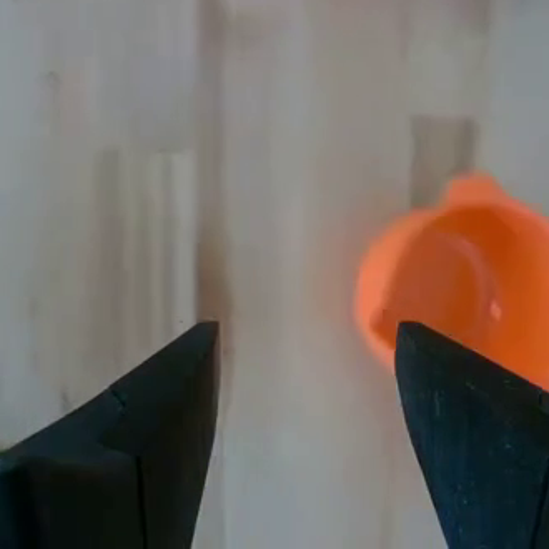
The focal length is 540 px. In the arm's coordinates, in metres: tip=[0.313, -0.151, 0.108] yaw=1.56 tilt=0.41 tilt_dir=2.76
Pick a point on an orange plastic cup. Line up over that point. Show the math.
Orange plastic cup: pixel (471, 268)
Where the gripper would land: (248, 307)
Error right in the picture ≈ 0.102 m
Error up in the picture ≈ 0.016 m
Picture right, in the arm's axes = (cos(yaw), sin(yaw)) = (cos(1.56), sin(1.56)) = (0.011, 1.000)
Picture up, in the arm's axes = (-sin(yaw), cos(yaw)) = (-1.000, 0.011)
Move = error right · picture right + error up · picture up = 0.102 · (0.011, 1.000) + 0.016 · (-1.000, 0.011) = (-0.015, 0.102) m
Goal = tip + move = (0.313, -0.151) + (-0.015, 0.102) = (0.298, -0.049) m
Length of the move = √((-0.015)² + 0.102²) = 0.103 m
Lined up already (within 0.02 m)? 0.103 ≥ 0.02, so no
